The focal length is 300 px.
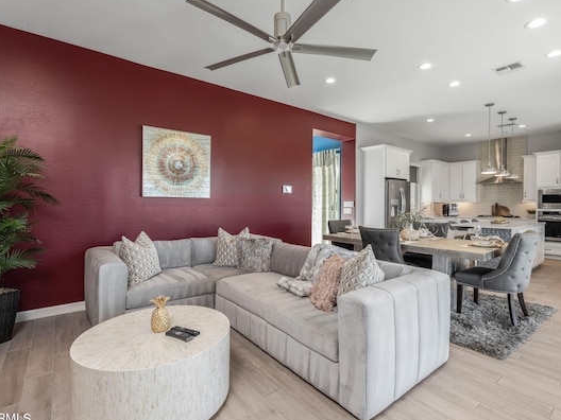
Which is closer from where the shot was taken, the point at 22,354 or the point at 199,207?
the point at 22,354

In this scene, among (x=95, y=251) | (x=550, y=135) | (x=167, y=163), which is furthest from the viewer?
(x=550, y=135)

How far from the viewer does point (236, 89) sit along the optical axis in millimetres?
4529

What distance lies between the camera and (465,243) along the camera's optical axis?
338 cm

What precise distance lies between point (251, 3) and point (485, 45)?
2.40 meters

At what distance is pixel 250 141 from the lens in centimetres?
473

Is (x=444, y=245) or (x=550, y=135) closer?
(x=444, y=245)

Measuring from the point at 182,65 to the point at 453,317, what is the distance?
13.8ft

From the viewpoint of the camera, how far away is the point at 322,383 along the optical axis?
72.8 inches

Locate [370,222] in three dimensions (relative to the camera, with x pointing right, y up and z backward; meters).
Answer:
(1.89, -0.26, -6.25)

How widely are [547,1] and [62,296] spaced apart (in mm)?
5292

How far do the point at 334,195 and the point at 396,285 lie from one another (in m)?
5.45

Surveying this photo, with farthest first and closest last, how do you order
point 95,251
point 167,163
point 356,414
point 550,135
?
point 550,135 > point 167,163 > point 95,251 > point 356,414

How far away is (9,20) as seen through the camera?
296cm

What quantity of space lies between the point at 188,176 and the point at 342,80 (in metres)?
2.44

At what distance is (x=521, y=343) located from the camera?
2.50 m

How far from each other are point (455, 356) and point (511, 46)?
313 cm

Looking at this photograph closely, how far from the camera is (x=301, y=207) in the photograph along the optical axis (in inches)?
212

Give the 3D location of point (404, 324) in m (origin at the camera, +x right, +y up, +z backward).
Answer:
(0.74, -0.68, -1.75)

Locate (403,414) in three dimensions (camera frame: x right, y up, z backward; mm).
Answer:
(709, -1178, -1701)

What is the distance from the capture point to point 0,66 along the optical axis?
120 inches

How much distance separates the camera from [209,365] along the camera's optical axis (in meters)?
1.66

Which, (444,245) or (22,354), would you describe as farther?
(444,245)
